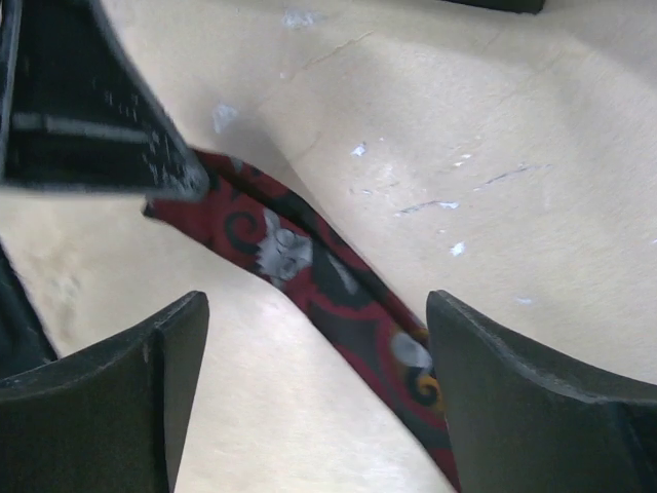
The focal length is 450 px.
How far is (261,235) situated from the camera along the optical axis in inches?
8.67

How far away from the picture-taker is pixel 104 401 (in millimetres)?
78

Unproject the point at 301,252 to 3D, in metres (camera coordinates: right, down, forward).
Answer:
(-0.014, 0.003, 0.224)

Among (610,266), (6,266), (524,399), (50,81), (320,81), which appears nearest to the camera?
(524,399)

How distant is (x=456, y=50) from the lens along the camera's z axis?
0.22 m

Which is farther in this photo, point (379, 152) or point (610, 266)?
point (379, 152)

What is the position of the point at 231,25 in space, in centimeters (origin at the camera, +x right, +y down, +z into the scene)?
(-5.7, -13.1, 26.4)

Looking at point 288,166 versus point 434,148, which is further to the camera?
point 288,166

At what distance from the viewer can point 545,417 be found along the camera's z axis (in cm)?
7.2

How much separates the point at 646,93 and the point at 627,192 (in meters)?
0.04

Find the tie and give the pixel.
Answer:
[339,293]

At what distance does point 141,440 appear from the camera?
9.4cm

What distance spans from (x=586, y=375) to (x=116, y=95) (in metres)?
0.16

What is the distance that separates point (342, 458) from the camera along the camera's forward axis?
0.720ft

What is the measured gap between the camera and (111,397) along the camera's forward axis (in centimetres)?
8.1

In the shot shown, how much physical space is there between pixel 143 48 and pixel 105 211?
10.6 centimetres

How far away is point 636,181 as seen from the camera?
19.5 cm

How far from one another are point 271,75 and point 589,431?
0.778 ft
